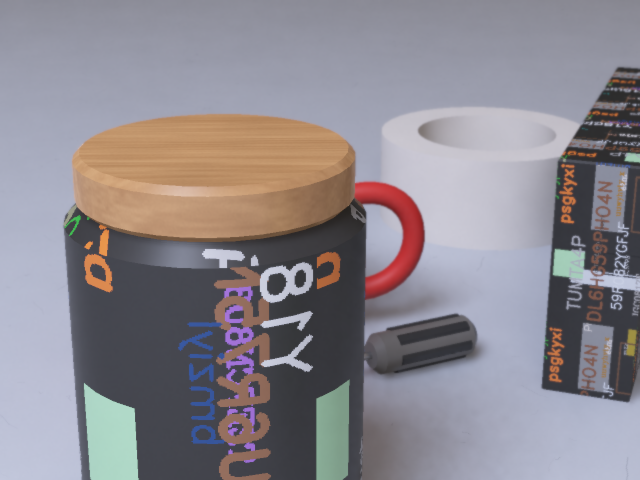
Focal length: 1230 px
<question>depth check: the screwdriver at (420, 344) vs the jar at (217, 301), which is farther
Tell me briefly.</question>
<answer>Looks like the screwdriver.</answer>
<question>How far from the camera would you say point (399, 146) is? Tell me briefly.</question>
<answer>About 653 millimetres from the camera.</answer>
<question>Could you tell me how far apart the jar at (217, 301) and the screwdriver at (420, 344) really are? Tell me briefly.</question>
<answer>About 199 millimetres.</answer>
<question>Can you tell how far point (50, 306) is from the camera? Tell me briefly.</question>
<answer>I'd estimate 570 millimetres.</answer>
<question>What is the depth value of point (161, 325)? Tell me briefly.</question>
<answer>Roughly 319 millimetres from the viewpoint.</answer>
